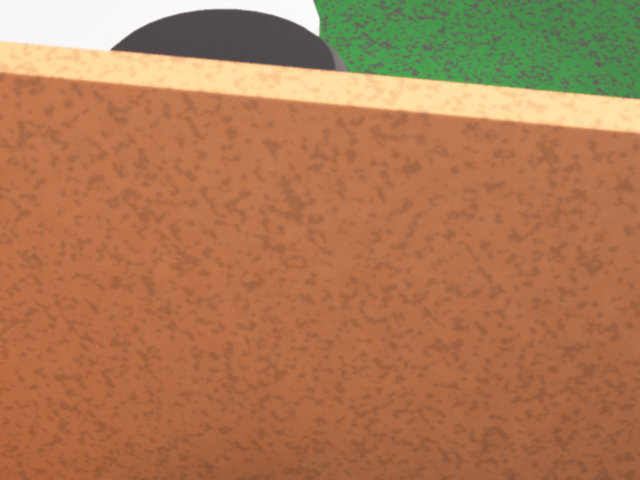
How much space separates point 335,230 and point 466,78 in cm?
205.6

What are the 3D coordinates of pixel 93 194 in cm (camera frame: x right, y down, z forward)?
(-4.6, -0.9, 23.8)

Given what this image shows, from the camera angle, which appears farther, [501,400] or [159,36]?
[159,36]

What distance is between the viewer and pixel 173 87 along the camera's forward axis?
0.716 ft

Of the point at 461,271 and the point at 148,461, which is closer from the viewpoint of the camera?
the point at 461,271

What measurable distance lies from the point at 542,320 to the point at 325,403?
0.185 feet

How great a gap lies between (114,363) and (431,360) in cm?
7.4

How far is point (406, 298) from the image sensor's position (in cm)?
24.5

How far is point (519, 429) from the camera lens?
267 millimetres

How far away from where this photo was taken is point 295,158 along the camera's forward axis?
22.5 centimetres

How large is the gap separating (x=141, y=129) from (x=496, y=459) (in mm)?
117

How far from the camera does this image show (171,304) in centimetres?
25.6

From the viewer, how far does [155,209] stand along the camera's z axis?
238 millimetres

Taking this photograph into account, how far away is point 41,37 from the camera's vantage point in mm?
1463

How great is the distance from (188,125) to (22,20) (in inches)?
52.90

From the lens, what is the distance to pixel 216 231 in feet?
0.787

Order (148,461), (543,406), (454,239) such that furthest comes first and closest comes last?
(148,461)
(543,406)
(454,239)

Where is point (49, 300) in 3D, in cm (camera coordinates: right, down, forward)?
(-6.0, 1.4, 26.0)

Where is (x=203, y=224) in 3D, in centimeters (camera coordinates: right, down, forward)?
(-2.4, -0.3, 23.9)

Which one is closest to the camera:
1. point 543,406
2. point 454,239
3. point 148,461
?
point 454,239

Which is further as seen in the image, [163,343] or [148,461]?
[148,461]

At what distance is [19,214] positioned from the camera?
24.4 cm
